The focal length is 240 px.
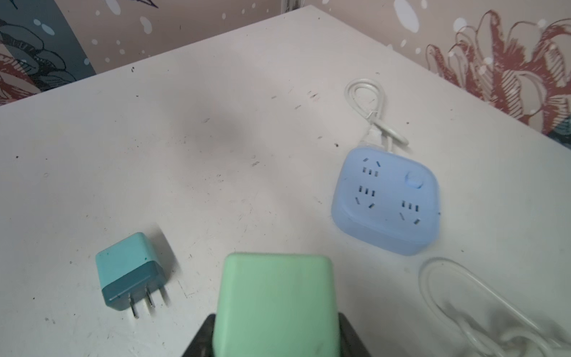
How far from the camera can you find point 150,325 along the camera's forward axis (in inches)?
7.44

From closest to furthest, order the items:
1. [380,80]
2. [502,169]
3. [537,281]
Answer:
1. [537,281]
2. [502,169]
3. [380,80]

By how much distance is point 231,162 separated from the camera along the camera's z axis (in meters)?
0.291

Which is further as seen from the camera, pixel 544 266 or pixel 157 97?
pixel 157 97

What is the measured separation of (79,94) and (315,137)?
13.55 inches

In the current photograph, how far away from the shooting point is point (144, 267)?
0.188 m

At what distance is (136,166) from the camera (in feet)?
0.911

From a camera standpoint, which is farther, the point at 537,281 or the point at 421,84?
the point at 421,84

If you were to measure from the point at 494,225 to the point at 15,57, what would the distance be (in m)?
0.671

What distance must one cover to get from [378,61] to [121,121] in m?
0.424

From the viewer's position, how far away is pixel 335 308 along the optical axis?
79mm

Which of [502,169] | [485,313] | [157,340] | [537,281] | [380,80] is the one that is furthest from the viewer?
[380,80]

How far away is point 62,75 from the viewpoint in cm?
40.0

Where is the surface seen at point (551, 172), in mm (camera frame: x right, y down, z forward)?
(336, -7, 321)

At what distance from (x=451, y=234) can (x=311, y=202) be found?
149mm

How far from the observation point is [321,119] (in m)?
0.347

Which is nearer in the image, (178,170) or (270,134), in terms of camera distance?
(178,170)

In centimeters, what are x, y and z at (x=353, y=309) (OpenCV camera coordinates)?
(5.9, 10.6, 20.9)

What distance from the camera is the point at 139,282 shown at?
183mm

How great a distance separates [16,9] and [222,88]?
0.293 metres

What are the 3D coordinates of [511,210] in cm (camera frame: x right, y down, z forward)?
(25.4, 3.4, 28.3)

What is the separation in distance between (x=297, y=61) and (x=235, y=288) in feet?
1.371

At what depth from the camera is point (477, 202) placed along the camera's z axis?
0.286m
